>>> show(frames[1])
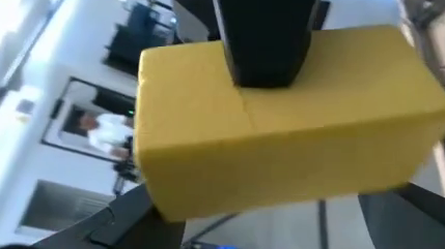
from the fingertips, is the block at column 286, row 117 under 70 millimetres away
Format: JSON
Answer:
{"value": true}
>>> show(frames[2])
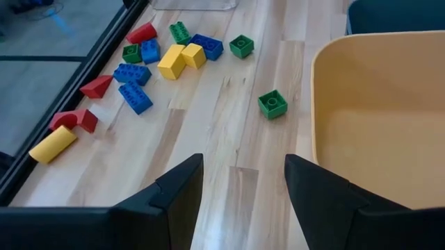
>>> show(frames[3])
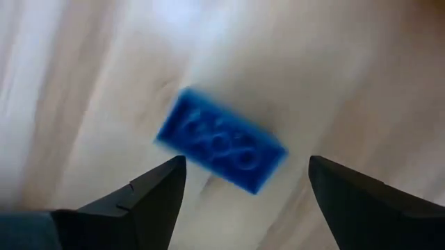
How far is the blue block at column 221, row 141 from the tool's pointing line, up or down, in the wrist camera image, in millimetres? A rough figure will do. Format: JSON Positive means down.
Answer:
{"down_mm": -6}
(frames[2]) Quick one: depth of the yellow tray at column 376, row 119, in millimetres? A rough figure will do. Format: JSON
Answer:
{"value_mm": 294}
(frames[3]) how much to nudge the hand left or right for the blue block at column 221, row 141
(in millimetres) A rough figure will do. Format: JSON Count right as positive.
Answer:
{"right_mm": -12}
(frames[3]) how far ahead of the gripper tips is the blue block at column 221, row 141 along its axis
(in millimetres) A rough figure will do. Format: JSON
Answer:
{"value_mm": 16}
